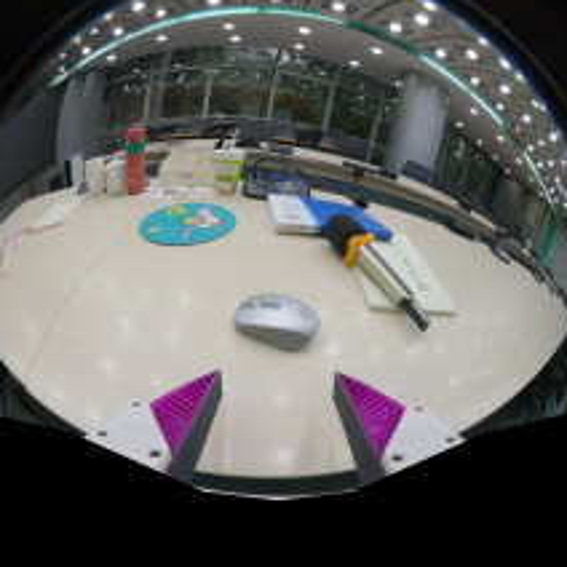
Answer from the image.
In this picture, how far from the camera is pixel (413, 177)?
295.3 cm

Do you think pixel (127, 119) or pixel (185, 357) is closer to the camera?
pixel (185, 357)

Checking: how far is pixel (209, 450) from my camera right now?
15.6 cm

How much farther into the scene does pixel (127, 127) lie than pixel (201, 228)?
286.2 cm

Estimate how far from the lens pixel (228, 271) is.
35.9 cm

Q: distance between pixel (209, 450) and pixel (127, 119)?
591.1 cm

